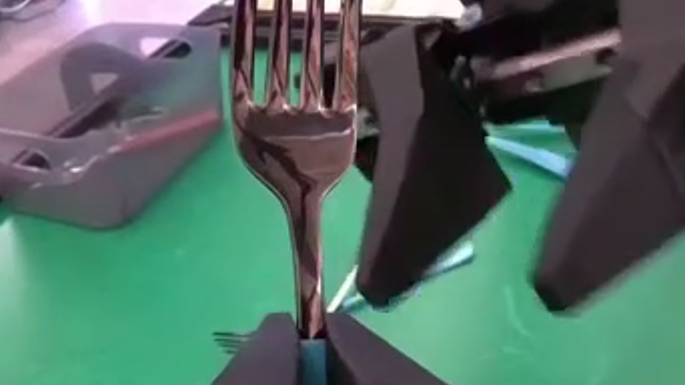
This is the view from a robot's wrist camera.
If I'm looking through this camera, how far away is pixel <573, 233>?
A) 1083 mm
B) 249 mm
C) 519 mm
D) 119 mm
D
Would you say pixel <113, 265> is behind pixel <483, 369>, depth-wise, from the camera's view?
A) Yes
B) No
A
Range to pixel <605, 187>?
A) 251 mm
B) 59 mm
C) 122 mm
D) 515 mm
C
ok so pixel <573, 15> and pixel <313, 129>, which one is further away from the camera in this shot
A) pixel <313, 129>
B) pixel <573, 15>
B
How far are pixel <483, 369> and pixel <605, 187> from each other?
A) 55 mm
B) 26 mm
C) 242 mm
D) 116 mm
C
Check whether the distance from the camera to pixel <569, 297> is below 50 mm.
A) Yes
B) No
B
